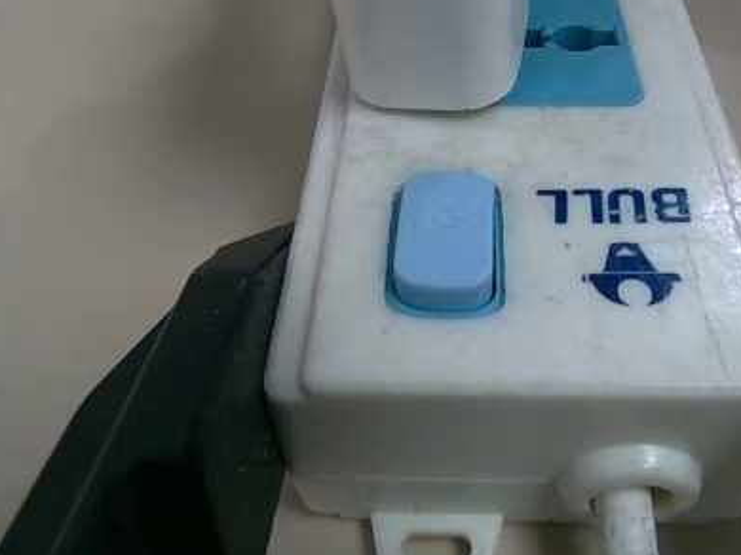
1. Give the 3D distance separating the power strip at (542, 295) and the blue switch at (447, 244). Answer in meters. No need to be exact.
0.01 m
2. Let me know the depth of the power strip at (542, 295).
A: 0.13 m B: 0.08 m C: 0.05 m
B
